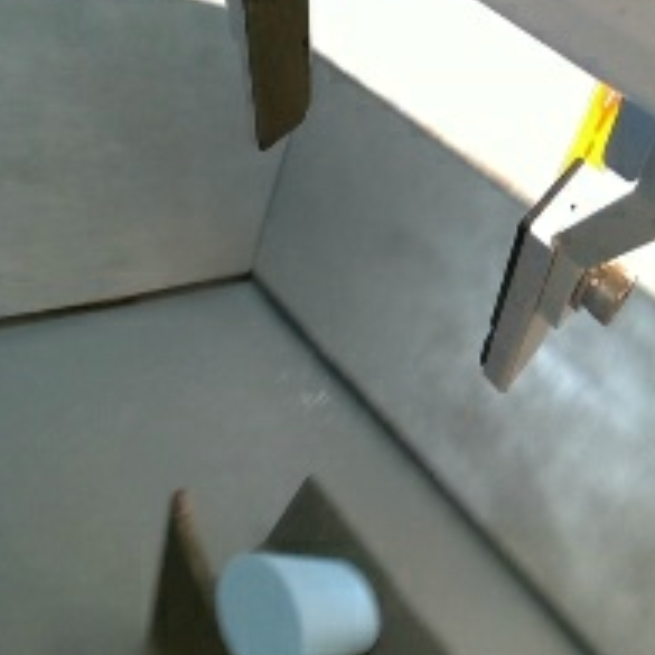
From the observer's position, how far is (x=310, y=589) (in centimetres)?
21.4

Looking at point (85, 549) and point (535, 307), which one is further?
point (85, 549)

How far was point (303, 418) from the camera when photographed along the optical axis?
0.417m

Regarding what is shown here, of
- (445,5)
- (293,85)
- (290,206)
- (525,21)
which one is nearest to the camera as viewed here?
(525,21)

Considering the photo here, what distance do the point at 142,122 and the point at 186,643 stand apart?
1.094ft

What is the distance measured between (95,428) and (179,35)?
11.45 inches

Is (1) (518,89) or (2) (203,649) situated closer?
(2) (203,649)

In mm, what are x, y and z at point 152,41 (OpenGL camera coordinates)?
(-154, 189, -467)

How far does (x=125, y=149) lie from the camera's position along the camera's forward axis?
0.440 metres

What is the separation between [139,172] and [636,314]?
416 millimetres

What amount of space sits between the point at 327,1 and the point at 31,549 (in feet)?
1.984

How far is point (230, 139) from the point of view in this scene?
1.692 ft

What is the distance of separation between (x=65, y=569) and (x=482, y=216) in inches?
15.05

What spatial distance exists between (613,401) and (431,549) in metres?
0.164

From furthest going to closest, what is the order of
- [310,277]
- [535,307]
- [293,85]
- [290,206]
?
[290,206] > [310,277] > [293,85] > [535,307]

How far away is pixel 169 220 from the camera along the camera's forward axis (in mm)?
463

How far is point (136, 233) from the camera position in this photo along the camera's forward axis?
0.439m

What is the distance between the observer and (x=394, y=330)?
458 mm

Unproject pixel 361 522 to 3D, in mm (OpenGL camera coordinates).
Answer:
(23, -101, -361)

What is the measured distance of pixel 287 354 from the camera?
1.530 feet

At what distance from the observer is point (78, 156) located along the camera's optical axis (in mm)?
412

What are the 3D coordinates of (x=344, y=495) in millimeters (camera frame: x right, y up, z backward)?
(12, -89, -373)
